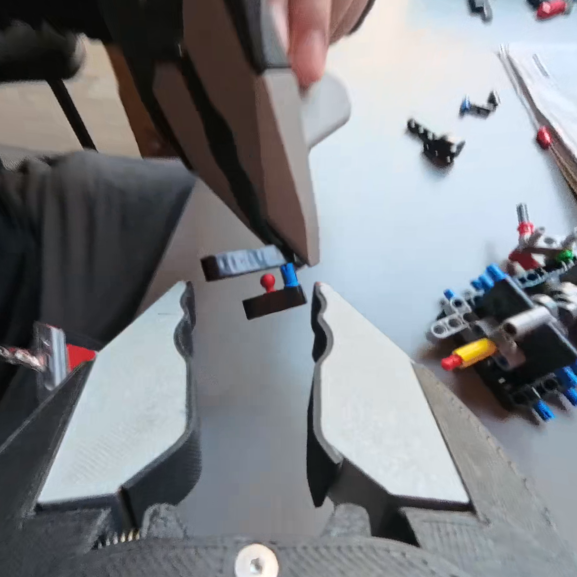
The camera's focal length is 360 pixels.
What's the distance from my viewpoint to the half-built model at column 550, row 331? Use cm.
14.9 cm
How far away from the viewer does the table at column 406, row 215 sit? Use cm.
23.4 cm
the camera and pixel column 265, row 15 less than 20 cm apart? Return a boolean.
true
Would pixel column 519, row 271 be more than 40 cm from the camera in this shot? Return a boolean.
false
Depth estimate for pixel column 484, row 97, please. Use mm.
303 mm
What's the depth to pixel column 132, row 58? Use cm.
16.0 cm
